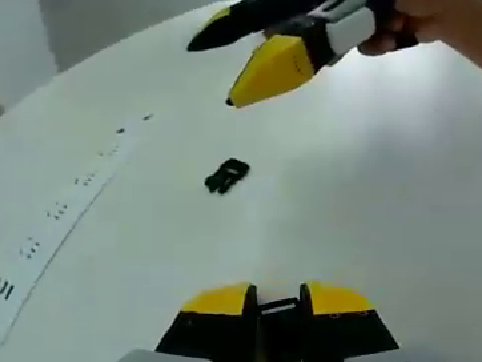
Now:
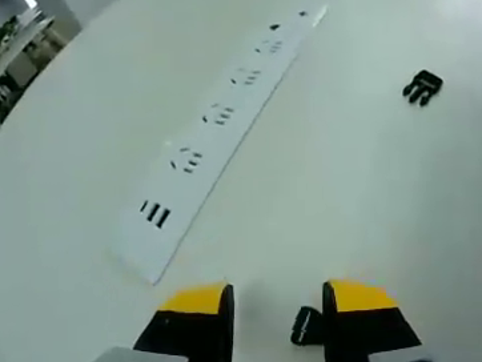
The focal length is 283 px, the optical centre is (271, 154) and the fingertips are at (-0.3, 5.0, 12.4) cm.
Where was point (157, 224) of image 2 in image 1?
[5, 297]
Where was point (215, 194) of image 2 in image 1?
[45, 276]
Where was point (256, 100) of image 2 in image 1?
[86, 199]
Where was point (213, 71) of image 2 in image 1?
[66, 172]
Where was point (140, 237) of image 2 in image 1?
out of view
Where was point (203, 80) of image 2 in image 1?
[56, 181]
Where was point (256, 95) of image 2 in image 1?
[87, 194]
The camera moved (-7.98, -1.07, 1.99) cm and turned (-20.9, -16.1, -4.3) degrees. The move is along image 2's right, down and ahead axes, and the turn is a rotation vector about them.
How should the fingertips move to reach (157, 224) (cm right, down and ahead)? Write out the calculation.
Match in image 1: (5, 297)
Lens distortion: too large to triangulate
Depth by eye ≈ 16.5 cm
Right of the camera ≈ -7.2 cm
Down from the camera ≈ 4.5 cm
From the fingertips = (right, down, depth) - fingertips = (-7.2, 4.5, 16.5) - (-0.3, 5.0, 12.4) = (-6.9, -0.5, 4.1) cm
Between the fingers? no
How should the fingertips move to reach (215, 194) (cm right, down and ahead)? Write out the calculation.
Match in image 1: (45, 276)
Lens distortion: too large to triangulate
Depth by eye ≈ 16.8 cm
Right of the camera = (x - centre x) * depth / focal length = (215 - 271) * 16.8 / 283 = -3.3 cm
Down from the camera = (y - centre y) * depth / focal length = (194 - 154) * 16.8 / 283 = 2.4 cm
From the fingertips = (right, down, depth) - fingertips = (-3.3, 2.4, 16.8) - (-0.3, 5.0, 12.4) = (-3.0, -2.6, 4.4) cm
Between the fingers? no
